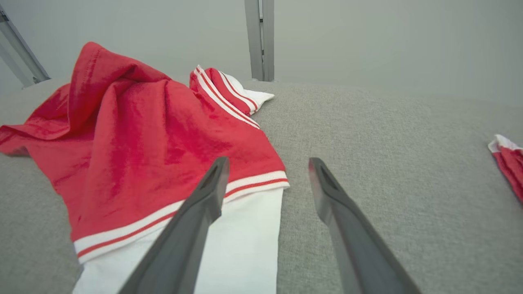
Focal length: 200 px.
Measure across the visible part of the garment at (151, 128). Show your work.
Physical size ≈ 26.6 cm
Endpoints: (42, 169), (252, 91)
Size in pixels = √((252 - 42)² + (169 - 91)²) = 224 px
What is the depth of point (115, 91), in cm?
21.8
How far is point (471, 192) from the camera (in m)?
0.17
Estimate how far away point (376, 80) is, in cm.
57.4
